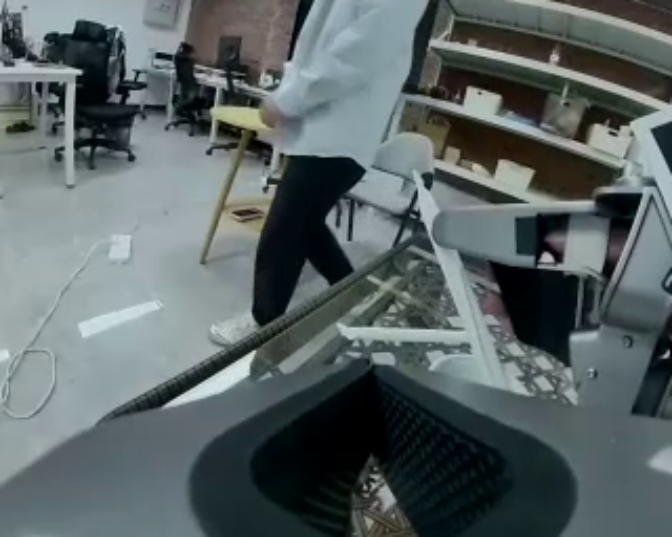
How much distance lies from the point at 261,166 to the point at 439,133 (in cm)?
187.9

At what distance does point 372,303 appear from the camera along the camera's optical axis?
41.6 centimetres

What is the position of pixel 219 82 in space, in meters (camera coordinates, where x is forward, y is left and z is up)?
(3.181, 1.395, 2.092)

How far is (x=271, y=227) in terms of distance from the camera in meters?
0.925

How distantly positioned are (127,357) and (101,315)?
238 mm

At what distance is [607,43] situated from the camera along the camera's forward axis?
143.6 centimetres

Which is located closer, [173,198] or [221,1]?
[173,198]

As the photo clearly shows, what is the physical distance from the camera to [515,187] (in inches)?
75.04

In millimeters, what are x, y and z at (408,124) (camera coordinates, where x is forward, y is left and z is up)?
(2670, -663, 1320)

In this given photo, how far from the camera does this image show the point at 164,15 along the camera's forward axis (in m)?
3.891

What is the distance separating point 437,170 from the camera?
108.08 inches

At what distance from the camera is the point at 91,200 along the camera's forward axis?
5.734ft

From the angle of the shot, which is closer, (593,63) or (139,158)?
(593,63)

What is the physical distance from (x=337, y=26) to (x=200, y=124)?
14.217ft

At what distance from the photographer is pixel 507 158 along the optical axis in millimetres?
2313

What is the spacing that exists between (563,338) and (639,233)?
0.324 ft

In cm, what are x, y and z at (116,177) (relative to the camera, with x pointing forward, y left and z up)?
(213.2, 169.7, 63.6)

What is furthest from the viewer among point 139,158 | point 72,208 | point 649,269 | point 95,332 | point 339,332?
point 139,158

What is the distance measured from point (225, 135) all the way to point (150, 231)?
2.533m

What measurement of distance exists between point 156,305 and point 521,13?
2.852 meters

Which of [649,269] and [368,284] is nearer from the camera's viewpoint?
[649,269]

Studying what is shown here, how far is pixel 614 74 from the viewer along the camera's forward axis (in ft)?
5.253

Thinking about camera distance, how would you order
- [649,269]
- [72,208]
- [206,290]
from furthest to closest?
1. [72,208]
2. [206,290]
3. [649,269]
